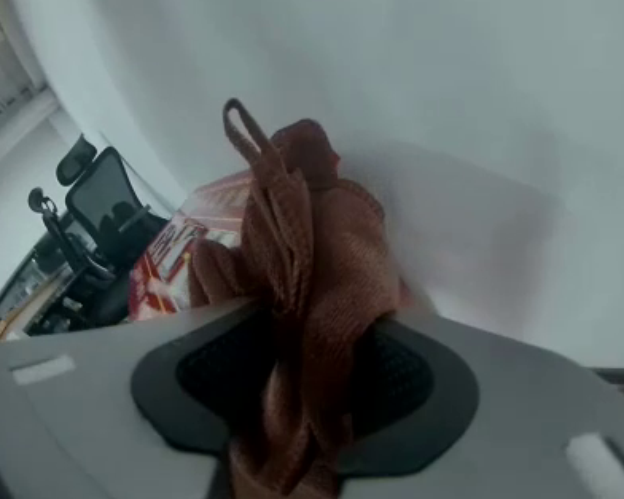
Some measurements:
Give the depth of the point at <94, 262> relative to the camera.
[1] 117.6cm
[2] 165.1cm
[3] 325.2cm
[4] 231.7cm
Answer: [1] 117.6cm
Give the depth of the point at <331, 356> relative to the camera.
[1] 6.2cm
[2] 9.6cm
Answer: [2] 9.6cm
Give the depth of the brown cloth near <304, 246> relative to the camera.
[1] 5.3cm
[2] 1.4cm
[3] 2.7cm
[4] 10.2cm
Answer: [4] 10.2cm
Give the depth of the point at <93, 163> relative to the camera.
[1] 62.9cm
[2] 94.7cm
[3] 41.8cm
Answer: [2] 94.7cm
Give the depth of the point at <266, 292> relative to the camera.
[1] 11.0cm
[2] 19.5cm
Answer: [1] 11.0cm
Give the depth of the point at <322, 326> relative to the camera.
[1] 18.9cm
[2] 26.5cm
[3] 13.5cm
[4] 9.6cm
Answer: [4] 9.6cm
